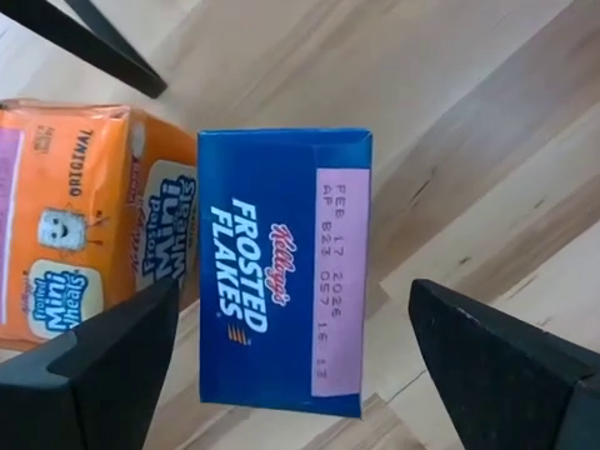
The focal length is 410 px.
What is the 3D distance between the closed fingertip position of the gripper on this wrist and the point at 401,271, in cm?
12.1

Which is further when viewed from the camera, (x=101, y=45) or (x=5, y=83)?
(x=5, y=83)

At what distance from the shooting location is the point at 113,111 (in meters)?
0.10

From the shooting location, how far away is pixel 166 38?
21.9cm

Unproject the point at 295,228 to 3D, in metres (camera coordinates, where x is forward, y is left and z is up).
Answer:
(0.096, 0.001, -0.001)

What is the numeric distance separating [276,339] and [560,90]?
19.4 centimetres

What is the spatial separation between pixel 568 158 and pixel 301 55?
141mm

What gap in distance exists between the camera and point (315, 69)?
214 mm

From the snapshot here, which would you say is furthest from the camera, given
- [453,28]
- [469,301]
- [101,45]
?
[453,28]

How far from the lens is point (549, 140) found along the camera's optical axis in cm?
20.9

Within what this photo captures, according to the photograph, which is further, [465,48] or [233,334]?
[465,48]

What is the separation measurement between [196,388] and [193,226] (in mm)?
119

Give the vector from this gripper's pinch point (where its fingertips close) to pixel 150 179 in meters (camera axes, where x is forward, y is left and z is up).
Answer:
(0.013, 0.047, 0.034)

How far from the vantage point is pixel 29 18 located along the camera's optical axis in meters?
0.12

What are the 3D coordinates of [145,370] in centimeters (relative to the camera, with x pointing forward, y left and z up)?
(8.1, 3.2, -3.0)

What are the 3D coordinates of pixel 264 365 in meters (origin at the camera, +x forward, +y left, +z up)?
(0.099, 0.009, -0.035)

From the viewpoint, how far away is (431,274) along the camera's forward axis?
0.22 meters

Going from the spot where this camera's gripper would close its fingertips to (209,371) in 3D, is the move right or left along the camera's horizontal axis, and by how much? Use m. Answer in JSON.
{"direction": "left", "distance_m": 0.023}

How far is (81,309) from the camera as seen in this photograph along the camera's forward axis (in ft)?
0.33

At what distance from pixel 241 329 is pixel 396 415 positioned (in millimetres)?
162

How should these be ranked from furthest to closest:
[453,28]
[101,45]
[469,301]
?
[453,28] → [101,45] → [469,301]

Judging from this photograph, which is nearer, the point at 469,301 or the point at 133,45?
the point at 469,301

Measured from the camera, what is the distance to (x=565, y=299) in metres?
0.21

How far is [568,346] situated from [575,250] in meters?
0.17

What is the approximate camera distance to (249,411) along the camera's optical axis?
0.23 m

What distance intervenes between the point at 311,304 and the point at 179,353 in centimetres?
16.3

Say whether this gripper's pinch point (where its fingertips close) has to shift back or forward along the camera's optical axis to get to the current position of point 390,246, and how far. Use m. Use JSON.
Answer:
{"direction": "forward", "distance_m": 0.108}
